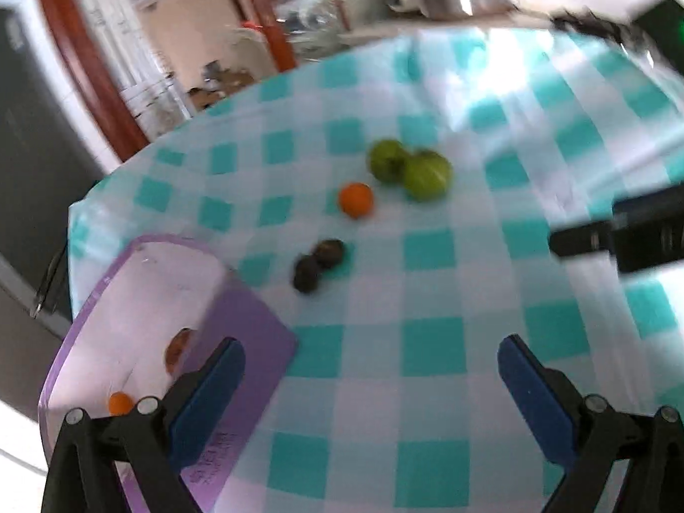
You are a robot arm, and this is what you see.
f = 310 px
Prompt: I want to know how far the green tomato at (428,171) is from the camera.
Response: About 0.359 m

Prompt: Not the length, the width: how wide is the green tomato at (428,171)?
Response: About 0.060 m

